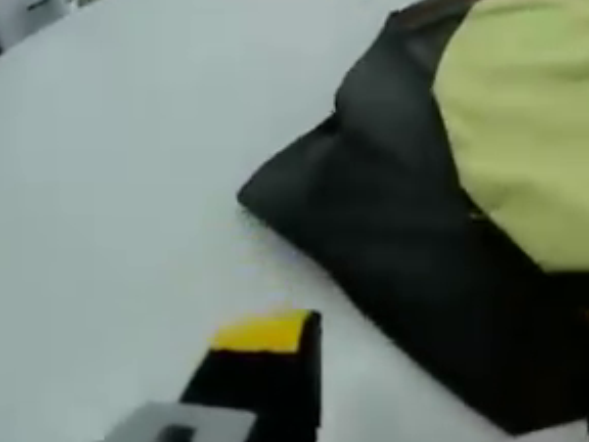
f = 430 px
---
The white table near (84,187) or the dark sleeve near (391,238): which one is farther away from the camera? white table
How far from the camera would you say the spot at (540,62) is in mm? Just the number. 230
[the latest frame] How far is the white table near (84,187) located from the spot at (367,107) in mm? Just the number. 224
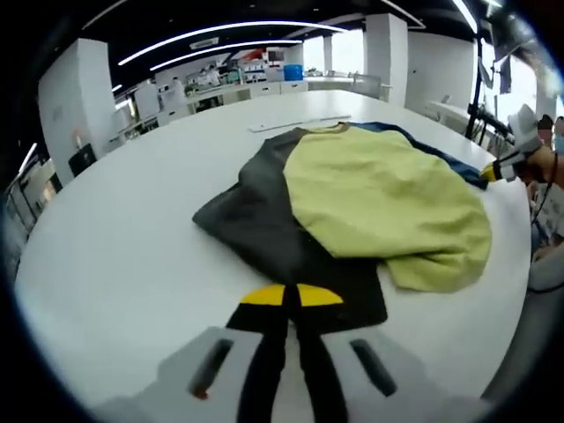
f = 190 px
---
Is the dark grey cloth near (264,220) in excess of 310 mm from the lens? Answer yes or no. No.
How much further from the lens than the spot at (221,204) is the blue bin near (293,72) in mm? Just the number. 1879
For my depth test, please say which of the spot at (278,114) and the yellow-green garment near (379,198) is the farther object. spot at (278,114)
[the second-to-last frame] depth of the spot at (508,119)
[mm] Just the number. 208
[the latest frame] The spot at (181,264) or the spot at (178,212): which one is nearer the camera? spot at (181,264)
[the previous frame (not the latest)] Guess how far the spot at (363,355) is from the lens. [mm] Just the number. 158
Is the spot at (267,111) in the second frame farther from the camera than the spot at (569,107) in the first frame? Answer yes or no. Yes.
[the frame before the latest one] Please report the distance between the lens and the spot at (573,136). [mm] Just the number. 183
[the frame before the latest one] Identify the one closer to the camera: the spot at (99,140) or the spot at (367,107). spot at (367,107)
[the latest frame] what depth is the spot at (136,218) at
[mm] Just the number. 212
